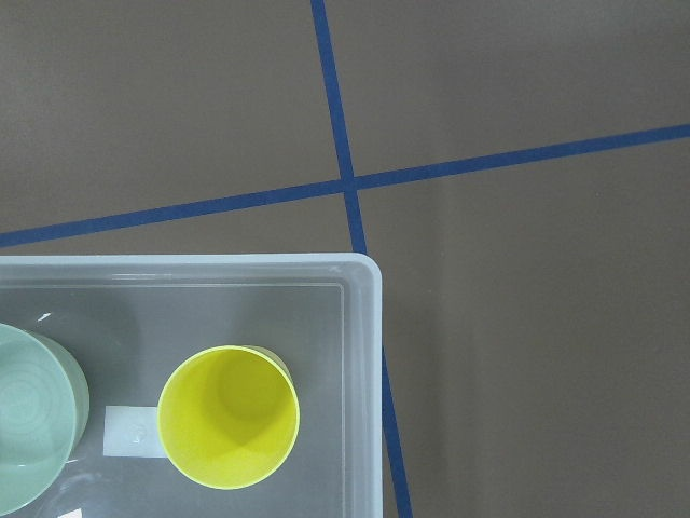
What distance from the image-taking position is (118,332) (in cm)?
35.3

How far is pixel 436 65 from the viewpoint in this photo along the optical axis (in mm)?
373

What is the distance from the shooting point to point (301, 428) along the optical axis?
13.96 inches

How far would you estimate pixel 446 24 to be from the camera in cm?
37.5

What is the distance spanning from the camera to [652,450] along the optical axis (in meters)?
0.363

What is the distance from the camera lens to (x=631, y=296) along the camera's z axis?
1.209 ft

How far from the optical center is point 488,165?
0.370 metres

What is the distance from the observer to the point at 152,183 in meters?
0.360

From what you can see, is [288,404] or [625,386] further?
[625,386]

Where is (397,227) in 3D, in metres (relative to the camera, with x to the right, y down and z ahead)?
(0.038, -0.025, 0.365)

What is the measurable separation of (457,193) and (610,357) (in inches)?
6.44

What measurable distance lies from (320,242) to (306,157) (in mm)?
63

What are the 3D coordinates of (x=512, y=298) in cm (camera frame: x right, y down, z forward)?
(12.2, 2.6, 36.5)

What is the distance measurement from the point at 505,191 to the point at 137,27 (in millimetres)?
295

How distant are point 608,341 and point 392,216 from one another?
0.182 meters

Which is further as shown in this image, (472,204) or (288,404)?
(472,204)

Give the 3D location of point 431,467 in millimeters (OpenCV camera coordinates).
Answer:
(61, 146, 356)

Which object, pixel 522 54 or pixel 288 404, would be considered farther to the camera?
pixel 522 54

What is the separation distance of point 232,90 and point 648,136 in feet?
1.020

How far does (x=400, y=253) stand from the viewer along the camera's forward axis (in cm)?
36.4

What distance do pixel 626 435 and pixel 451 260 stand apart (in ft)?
0.589
